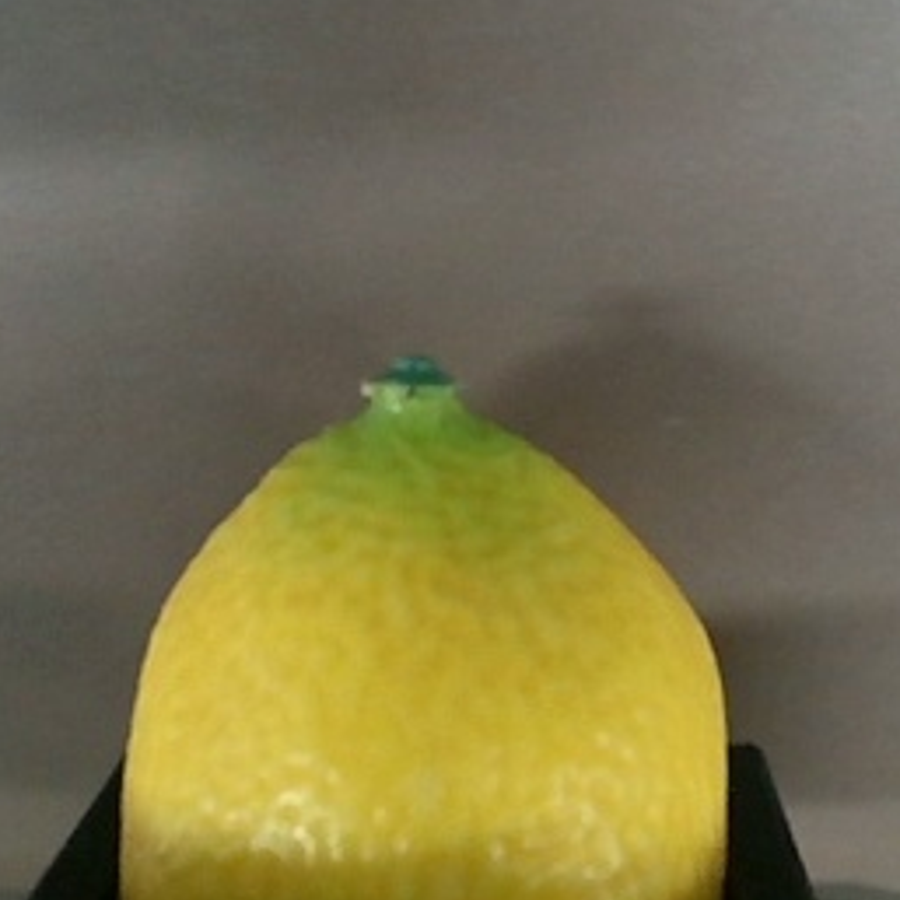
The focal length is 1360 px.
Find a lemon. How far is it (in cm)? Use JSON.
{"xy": [428, 775], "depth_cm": 10.9}
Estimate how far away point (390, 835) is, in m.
0.108
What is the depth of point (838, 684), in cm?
16.9
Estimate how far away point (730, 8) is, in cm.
14.3
